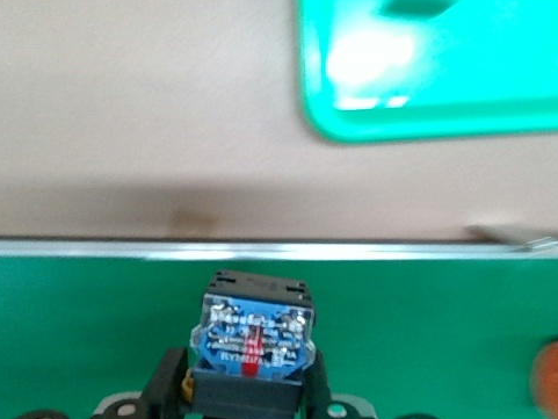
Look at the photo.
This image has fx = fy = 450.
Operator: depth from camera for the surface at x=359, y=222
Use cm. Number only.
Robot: 30.2
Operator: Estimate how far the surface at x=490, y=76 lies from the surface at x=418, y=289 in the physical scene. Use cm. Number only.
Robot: 15.3
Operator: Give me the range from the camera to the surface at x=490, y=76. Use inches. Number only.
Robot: 11.4
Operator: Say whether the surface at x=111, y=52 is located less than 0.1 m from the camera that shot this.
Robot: no
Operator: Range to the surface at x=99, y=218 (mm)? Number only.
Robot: 290
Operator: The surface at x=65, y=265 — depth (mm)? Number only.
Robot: 221
